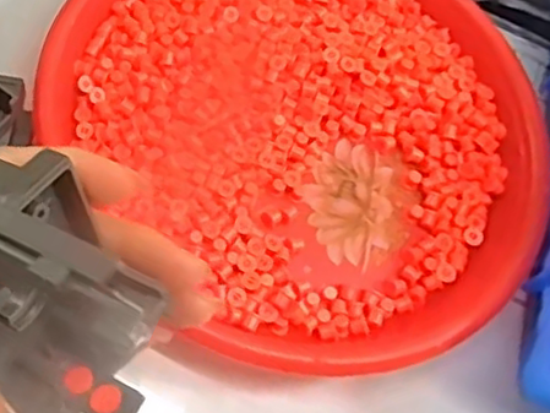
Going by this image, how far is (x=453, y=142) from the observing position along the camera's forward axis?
16.50 inches

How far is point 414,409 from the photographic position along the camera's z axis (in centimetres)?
36.7

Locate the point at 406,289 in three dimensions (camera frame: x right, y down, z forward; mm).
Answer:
(58, 38, 385)

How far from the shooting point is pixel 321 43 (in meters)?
0.41

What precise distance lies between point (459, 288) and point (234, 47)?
0.16 meters

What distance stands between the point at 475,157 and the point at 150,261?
257 millimetres

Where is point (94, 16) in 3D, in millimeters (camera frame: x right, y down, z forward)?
(-99, -104, 384)

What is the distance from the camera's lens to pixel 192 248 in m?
0.36

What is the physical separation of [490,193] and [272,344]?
144 millimetres

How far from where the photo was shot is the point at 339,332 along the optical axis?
36.6 cm

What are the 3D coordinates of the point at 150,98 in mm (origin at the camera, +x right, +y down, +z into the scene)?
(-67, -56, 376)

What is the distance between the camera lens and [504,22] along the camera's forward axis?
481 millimetres

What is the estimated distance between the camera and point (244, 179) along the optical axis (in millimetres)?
378

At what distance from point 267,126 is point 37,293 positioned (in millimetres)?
218

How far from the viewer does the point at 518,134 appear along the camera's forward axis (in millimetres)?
421

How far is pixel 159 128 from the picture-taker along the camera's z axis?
0.37m
